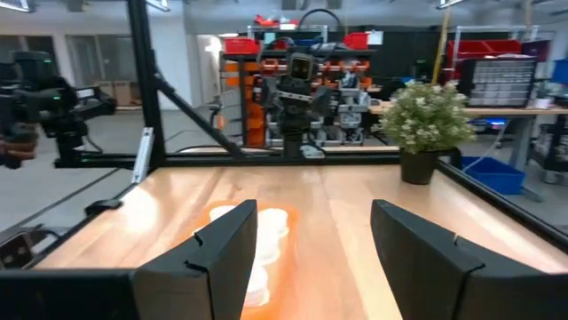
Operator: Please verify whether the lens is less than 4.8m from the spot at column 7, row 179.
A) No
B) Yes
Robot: B
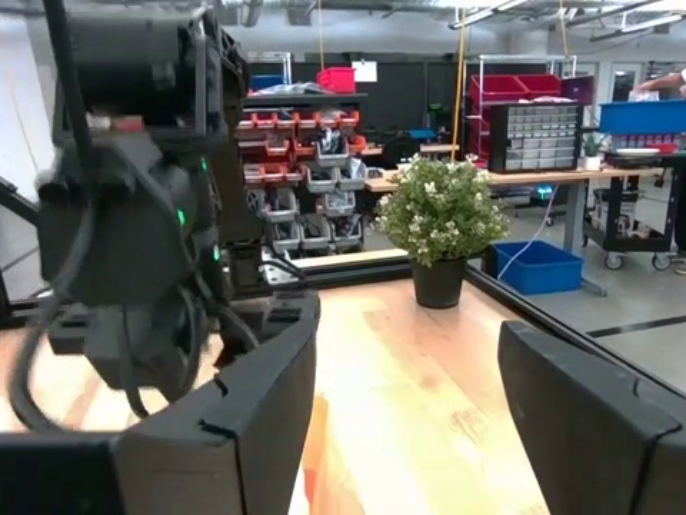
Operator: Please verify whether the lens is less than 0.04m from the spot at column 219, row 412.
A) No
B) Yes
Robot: A
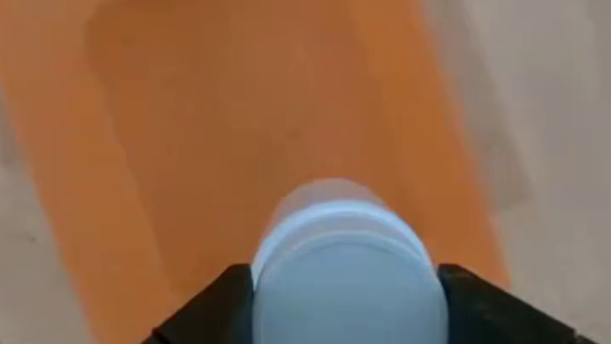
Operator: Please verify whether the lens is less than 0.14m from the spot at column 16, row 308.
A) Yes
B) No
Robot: B
